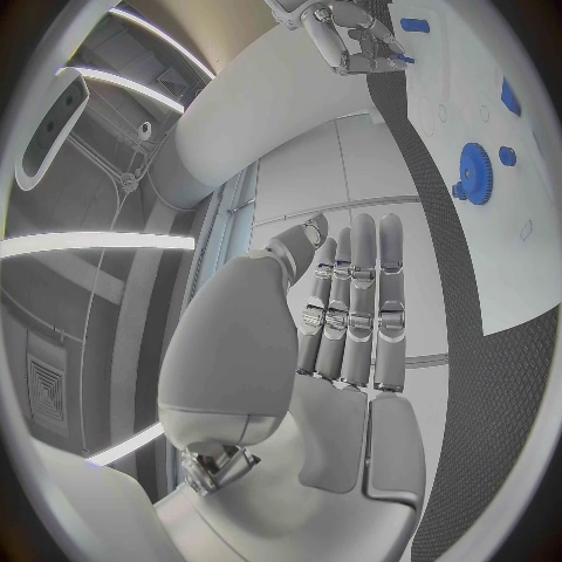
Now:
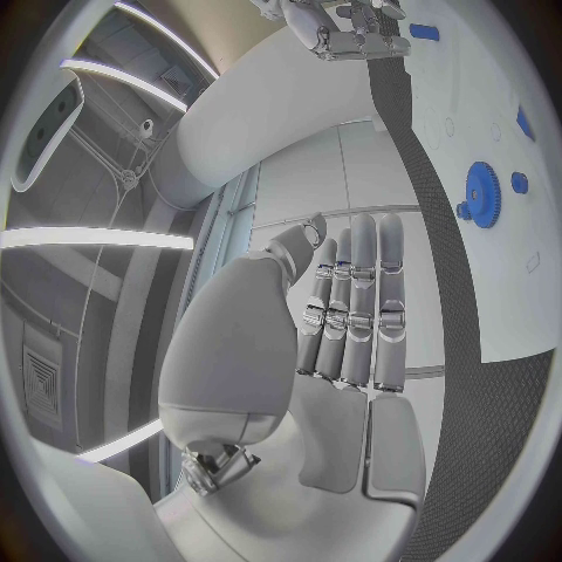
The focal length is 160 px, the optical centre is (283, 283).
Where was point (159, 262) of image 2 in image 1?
[161, 263]
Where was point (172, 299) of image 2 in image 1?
[175, 299]
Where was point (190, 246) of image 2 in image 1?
[191, 246]
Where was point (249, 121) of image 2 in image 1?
[247, 119]
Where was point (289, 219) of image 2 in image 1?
[290, 214]
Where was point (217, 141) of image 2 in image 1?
[215, 140]
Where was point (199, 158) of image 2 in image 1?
[198, 158]
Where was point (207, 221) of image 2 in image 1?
[208, 221]
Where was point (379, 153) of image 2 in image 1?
[377, 146]
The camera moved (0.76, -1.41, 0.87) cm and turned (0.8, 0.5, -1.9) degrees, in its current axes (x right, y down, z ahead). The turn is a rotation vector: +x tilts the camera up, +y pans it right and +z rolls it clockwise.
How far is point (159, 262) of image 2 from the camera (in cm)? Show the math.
In image 1: (161, 263)
Lens distortion: too large to triangulate
Depth ~ 166.5 cm
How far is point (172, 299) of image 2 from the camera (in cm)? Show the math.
In image 1: (175, 299)
Lens distortion: too large to triangulate
Depth ~ 162.8 cm
